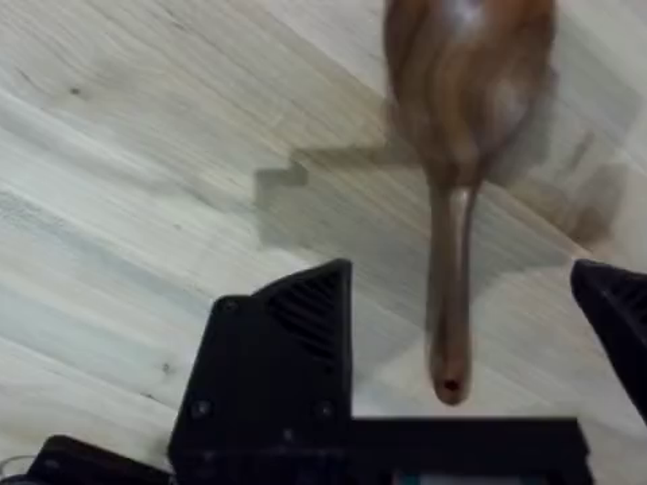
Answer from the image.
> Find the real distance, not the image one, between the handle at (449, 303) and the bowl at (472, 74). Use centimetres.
12.3
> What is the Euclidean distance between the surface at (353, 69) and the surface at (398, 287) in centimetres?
11.8
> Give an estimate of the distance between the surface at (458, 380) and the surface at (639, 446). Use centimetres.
15.7
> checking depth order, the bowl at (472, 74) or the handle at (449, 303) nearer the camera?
bowl
